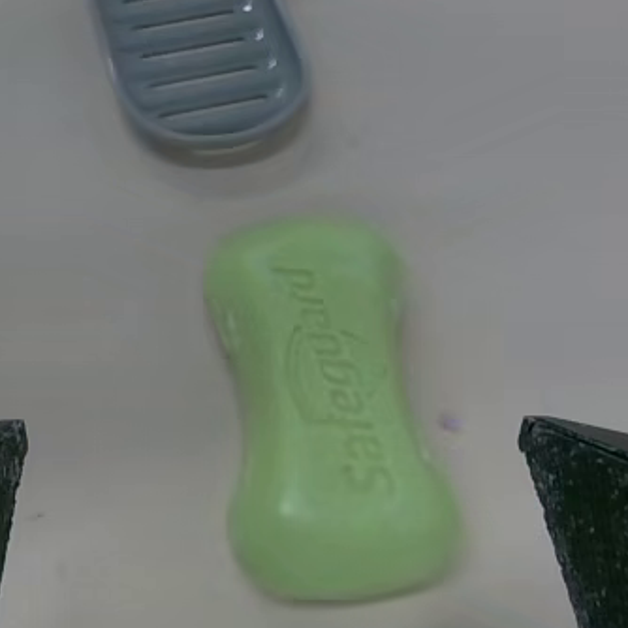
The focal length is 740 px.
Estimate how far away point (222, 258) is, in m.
0.179
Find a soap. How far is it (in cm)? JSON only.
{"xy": [328, 408], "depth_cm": 16.2}
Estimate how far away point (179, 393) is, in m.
0.171
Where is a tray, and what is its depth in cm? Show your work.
Position in the image: (194, 42)
Endpoints: (112, 62), (281, 10)
Size in the image = √((281 - 112)² + (62 - 10)²) = 177 px
Real size ≈ 5.4 cm
Depth = focal length · real size / size in the image = 740 · 5.4 / 177 = 22.6 cm
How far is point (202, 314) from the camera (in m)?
0.180
